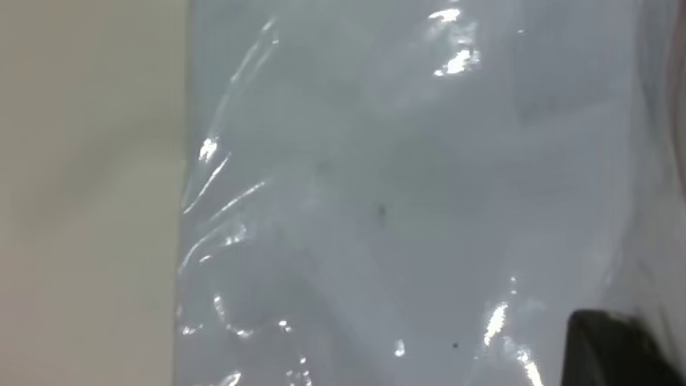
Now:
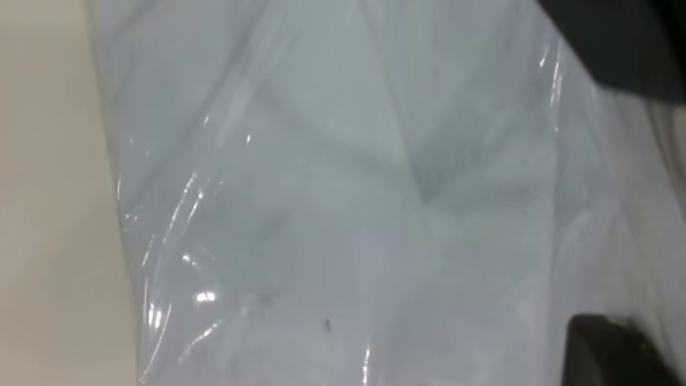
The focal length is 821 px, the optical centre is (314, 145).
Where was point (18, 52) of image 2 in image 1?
out of view
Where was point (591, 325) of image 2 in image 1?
on the gripper
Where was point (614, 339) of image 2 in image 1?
on the gripper
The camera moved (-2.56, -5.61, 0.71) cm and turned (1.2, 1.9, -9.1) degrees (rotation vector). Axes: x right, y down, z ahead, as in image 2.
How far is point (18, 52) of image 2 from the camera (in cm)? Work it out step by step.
Match in image 1: out of view, so can't triangulate
Estimated depth ≈ 35.3 cm
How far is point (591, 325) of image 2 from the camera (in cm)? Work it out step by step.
Match in image 1: it moves with the camera, so can't triangulate
Estimated depth ≈ 11.7 cm
